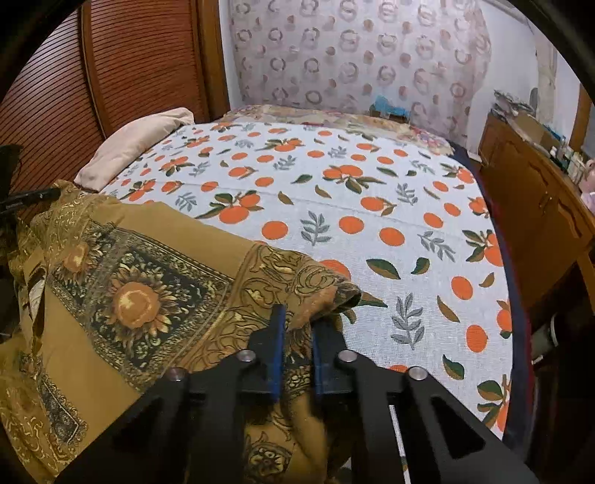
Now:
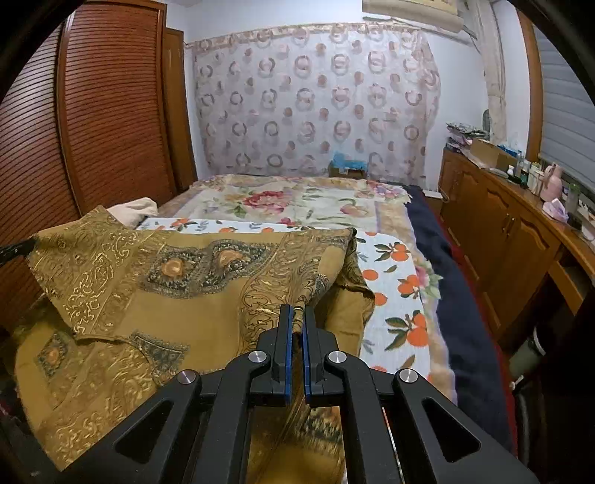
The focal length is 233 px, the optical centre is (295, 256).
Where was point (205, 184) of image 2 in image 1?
[240, 113]
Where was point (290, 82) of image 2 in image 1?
[334, 22]
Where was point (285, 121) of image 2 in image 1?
[326, 59]
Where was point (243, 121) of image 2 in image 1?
[282, 56]
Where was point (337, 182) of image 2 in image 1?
[380, 122]
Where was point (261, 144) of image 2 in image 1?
[300, 80]
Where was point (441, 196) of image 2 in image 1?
[480, 160]
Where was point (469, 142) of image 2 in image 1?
[515, 113]
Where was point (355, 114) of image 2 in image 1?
[401, 61]
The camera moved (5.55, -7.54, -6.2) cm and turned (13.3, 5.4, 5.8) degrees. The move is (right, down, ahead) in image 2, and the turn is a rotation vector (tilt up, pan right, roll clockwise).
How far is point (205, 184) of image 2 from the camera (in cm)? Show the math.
Match in image 1: (240, 113)
Lens distortion: too large to triangulate
Depth by eye ~ 138.5 cm
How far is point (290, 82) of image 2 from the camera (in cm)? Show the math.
Match in image 1: (334, 22)
Lens distortion: too large to triangulate
Depth by eye ~ 163.7 cm
